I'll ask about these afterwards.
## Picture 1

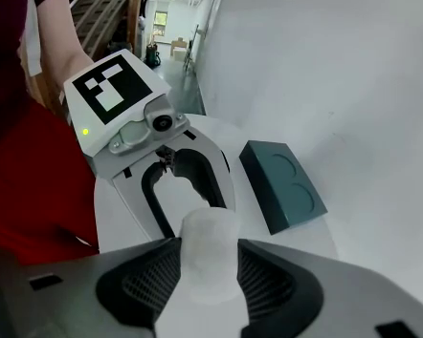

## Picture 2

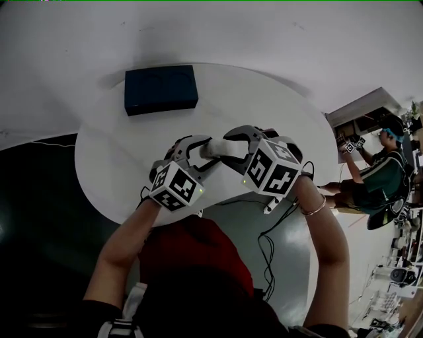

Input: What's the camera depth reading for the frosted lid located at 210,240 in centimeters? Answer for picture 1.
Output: 9.4
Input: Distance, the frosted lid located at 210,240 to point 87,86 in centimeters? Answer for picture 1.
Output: 15.5
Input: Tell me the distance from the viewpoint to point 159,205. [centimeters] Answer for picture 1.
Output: 12.3
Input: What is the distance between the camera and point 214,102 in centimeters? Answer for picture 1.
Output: 159.1
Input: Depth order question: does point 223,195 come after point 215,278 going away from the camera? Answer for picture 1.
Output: Yes
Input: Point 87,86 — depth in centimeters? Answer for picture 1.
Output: 8.5
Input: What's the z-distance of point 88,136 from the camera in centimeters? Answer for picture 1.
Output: 8.6
